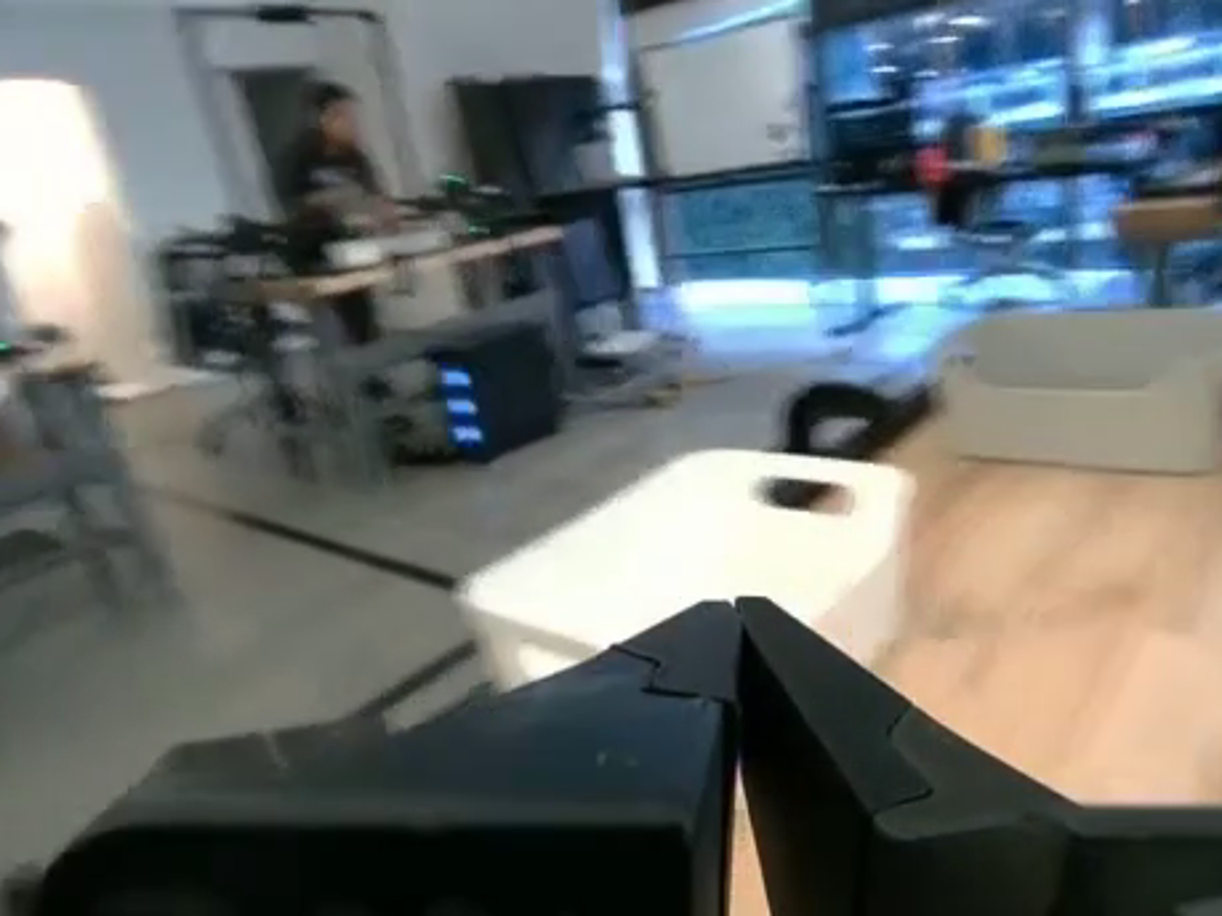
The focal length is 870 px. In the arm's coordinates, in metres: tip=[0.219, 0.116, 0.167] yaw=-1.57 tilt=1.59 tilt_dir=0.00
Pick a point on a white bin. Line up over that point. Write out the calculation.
White bin: at (688, 541)
Going straight down, the gripper lands: below the image
Error right in the image ≈ -0.010 m
Error up in the image ≈ 0.372 m
Image right, in the arm's axes = (cos(yaw), sin(yaw)) = (cos(-1.57), sin(-1.57)) = (0.001, -1.000)
Image up, in the arm's axes = (-sin(yaw), cos(yaw)) = (1.000, 0.001)
Move = error right × image right + error up × image up = -0.010 × (0.001, -1.000) + 0.372 × (1.000, 0.001) = (0.372, 0.010) m
Target = tip + move = (0.219, 0.116) + (0.372, 0.010) = (0.591, 0.126) m
Length of the move = √(0.372² + 0.010²) = 0.372 m
Lined up already (within 0.02 m)? 0.372 ≥ 0.02, so no
